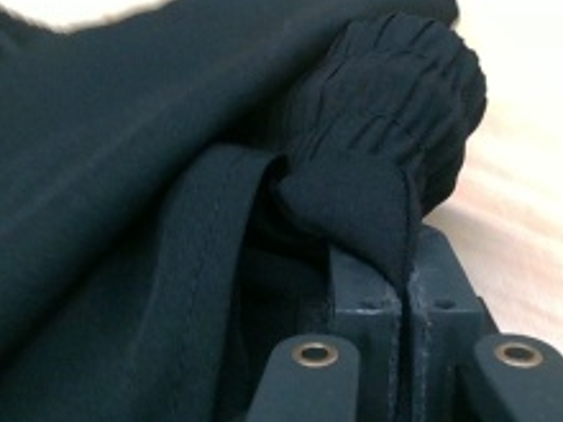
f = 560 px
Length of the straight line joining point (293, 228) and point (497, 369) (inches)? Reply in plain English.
The segment joining point (293, 228) and point (497, 369) has a length of 2.0 inches.
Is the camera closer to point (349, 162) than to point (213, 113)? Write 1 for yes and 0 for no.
1
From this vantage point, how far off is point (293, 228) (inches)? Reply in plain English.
Measured from the camera, point (293, 228) is 4.1 inches away.
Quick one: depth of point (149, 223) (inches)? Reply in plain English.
The depth of point (149, 223) is 4.9 inches.
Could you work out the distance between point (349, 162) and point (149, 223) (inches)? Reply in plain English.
Point (349, 162) and point (149, 223) are 1.9 inches apart.
